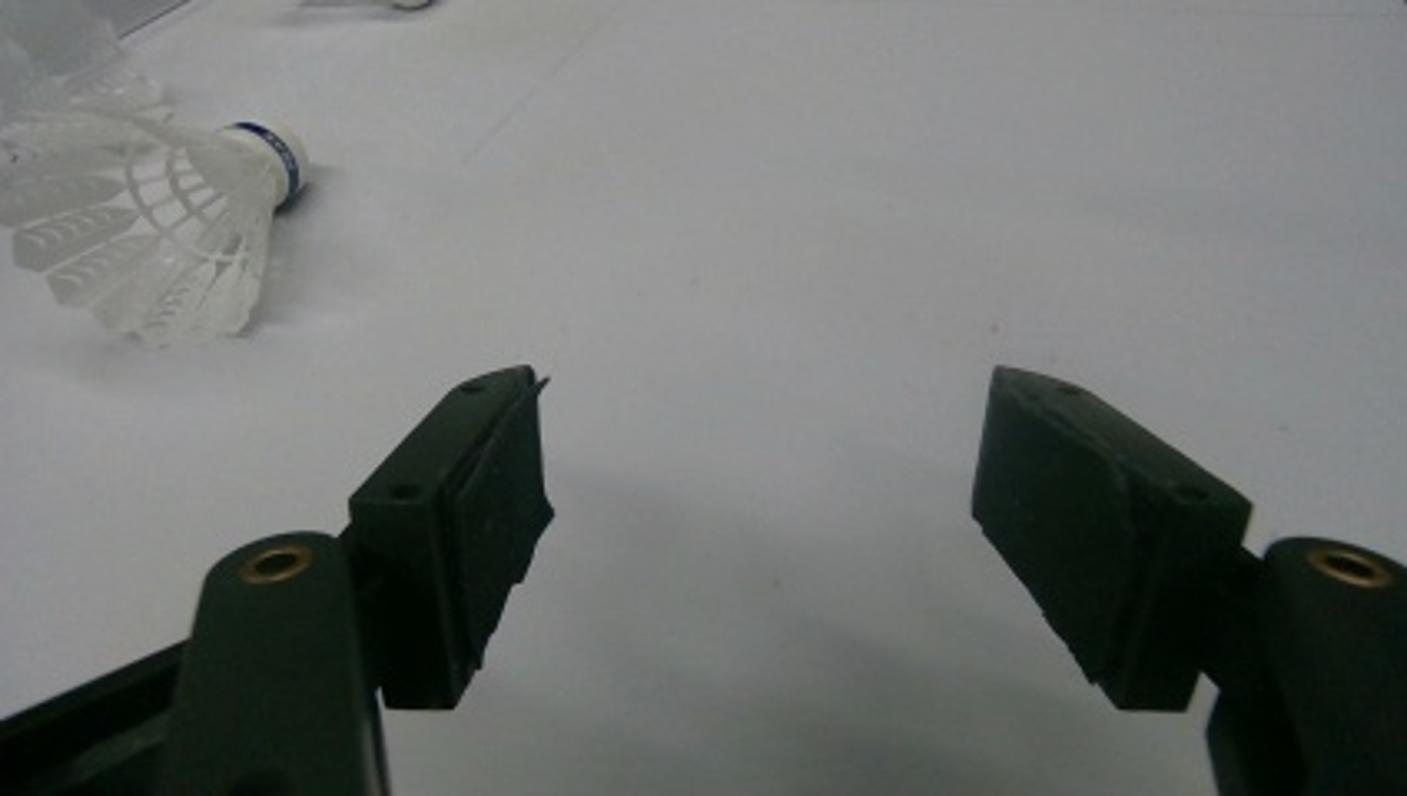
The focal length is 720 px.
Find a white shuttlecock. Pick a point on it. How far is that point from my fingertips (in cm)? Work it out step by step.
Where the fingertips would meet: at (759, 439), depth ≈ 11.2 cm
White shuttlecock: at (137, 200), depth ≈ 19.7 cm
Ahead = object depth - fingertip depth = 19.7 - 11.2 = 8.5 cm
Right of the fingertips ≈ -16.4 cm
Down from the fingertips ≈ -6.1 cm
Straight-line distance = sqrt(ahead^2 + right^2 + down^2) = sqrt(8.5^2 + (-16.4)^2 + (-6.1)^2) = 19.5 cm
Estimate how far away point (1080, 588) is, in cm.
8.0
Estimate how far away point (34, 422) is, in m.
0.18
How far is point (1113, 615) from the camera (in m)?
0.07
